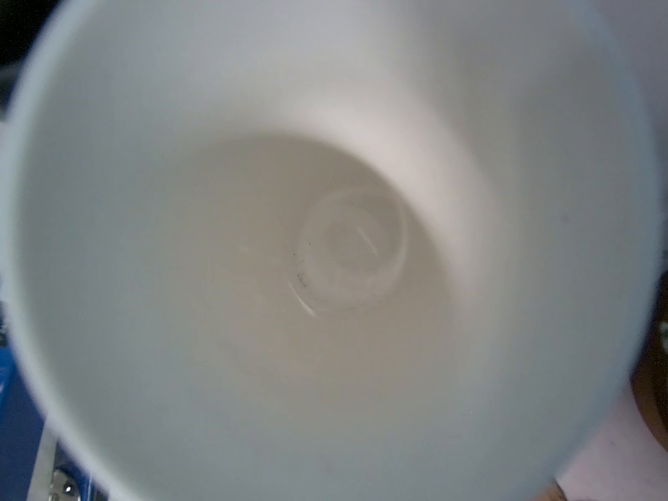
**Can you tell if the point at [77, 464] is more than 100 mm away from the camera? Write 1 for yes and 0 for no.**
1

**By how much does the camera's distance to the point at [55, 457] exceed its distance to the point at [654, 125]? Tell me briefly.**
Something like 24 mm.

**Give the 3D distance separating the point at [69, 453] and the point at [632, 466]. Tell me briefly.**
Best guess: 280 mm.

